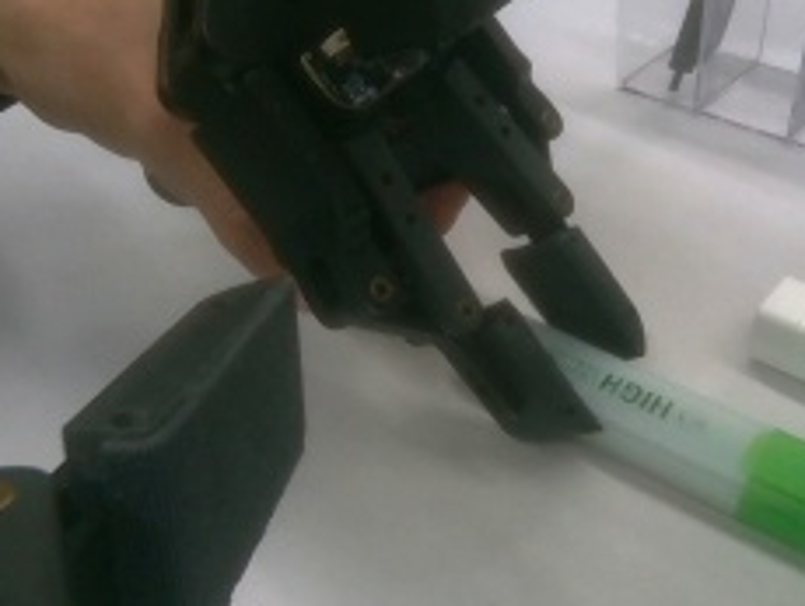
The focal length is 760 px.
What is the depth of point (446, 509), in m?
0.19
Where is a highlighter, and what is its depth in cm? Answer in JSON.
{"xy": [740, 471], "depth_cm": 17.6}
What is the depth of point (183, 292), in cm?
25.6
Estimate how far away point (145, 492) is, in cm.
6.2
